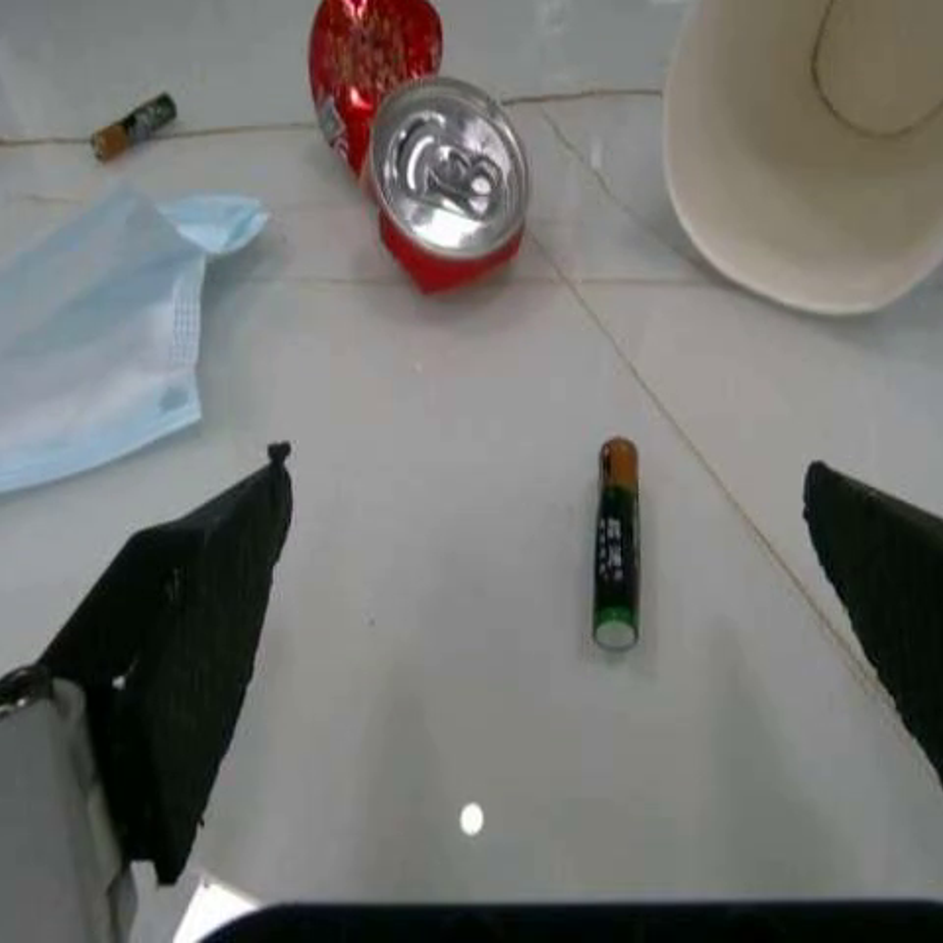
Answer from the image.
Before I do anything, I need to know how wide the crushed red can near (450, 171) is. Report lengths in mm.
roughly 52 mm
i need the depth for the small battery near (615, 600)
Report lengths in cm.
roughly 14 cm
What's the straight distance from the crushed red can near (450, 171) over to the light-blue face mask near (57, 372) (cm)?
roughly 14 cm
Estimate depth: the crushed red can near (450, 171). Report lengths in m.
roughly 0.21 m
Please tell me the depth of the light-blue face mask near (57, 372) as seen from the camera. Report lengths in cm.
roughly 21 cm
